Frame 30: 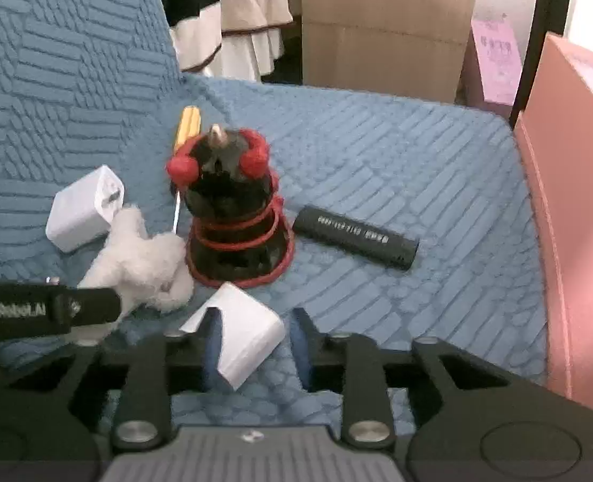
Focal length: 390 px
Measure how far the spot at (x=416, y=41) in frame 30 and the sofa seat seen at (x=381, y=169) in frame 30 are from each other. Roughly 69.9 cm
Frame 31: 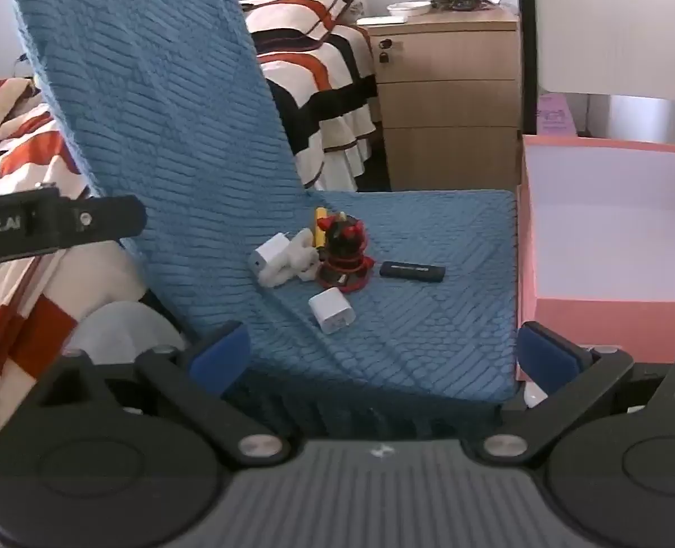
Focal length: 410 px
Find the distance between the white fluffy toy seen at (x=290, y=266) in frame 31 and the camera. Roughly 58.2 cm
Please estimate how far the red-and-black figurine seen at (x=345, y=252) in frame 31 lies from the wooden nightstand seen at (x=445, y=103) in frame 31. Roughly 77.4 cm
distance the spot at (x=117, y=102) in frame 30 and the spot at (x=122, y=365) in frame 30 Roughly 31.4 cm
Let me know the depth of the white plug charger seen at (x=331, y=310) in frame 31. Roughly 49.7 cm
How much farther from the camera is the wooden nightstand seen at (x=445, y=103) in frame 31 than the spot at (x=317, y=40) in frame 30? 19.8 cm
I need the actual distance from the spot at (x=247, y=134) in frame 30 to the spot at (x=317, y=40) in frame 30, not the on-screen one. Roughly 79.8 cm
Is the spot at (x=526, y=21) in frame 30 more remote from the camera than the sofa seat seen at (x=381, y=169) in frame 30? Yes
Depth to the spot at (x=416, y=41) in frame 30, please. Roughly 82.8 cm
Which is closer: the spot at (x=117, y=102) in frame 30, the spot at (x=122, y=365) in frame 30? The spot at (x=122, y=365) in frame 30
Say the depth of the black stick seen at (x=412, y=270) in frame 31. Roughly 53.6 cm
